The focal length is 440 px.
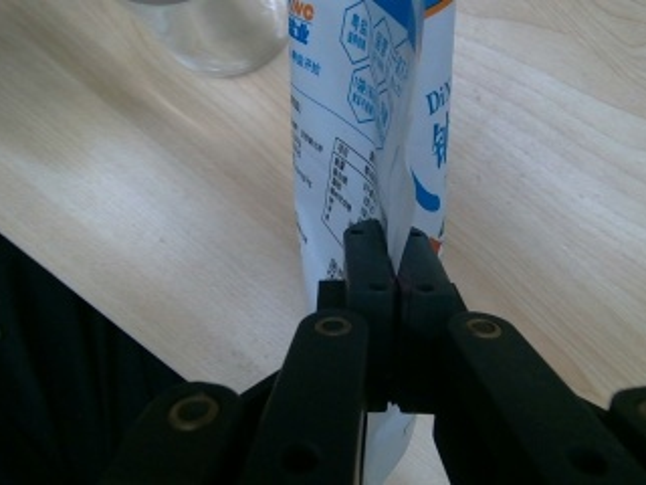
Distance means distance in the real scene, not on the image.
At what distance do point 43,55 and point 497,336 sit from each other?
27.3 cm

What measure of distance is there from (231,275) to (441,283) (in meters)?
0.168

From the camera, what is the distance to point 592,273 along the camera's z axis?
222 millimetres

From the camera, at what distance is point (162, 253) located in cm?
23.8

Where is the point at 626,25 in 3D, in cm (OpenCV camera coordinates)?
(15.7, -11.2, 21.8)

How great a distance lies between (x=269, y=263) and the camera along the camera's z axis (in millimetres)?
234

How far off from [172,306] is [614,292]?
0.234 m

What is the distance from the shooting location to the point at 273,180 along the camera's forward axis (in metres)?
0.233

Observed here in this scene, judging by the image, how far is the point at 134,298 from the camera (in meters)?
0.239

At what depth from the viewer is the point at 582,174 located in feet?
0.727

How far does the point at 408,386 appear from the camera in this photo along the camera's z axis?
8.4 cm

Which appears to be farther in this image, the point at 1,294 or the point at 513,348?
the point at 1,294

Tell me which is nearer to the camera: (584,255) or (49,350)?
(584,255)

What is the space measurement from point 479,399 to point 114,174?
0.231 m

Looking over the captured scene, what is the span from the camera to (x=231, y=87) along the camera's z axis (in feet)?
0.767

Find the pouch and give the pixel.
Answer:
(376, 130)

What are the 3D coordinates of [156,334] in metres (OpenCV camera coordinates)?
(-0.089, 0.049, 0.239)

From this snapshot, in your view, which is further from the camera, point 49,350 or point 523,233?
point 49,350
